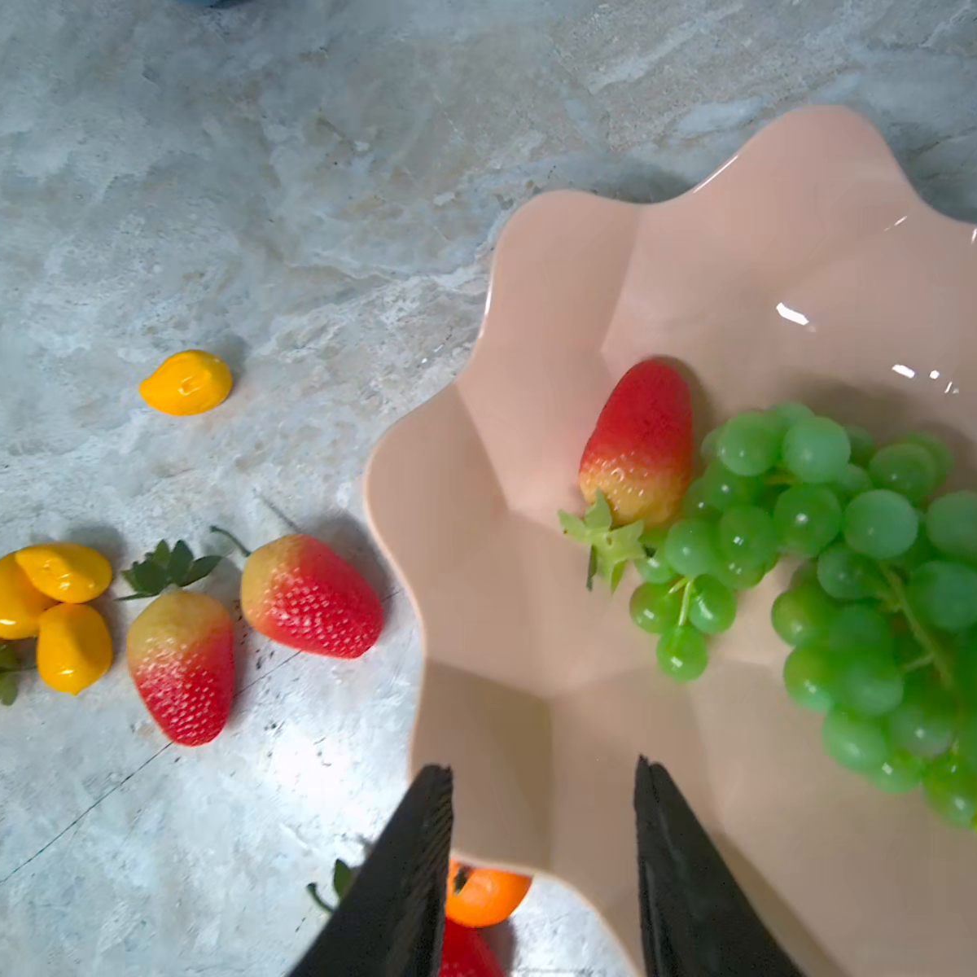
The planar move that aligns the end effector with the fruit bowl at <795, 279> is 0.10 meters right and 0.06 meters up.
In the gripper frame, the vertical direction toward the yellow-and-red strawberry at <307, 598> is down.
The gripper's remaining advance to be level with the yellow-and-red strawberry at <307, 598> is 0.11 meters.
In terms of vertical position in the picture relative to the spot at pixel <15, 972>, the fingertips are further up.
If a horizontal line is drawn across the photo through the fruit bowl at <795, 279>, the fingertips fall below it.
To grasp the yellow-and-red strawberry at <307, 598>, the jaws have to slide left.
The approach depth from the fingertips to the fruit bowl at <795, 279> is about 0.15 meters.
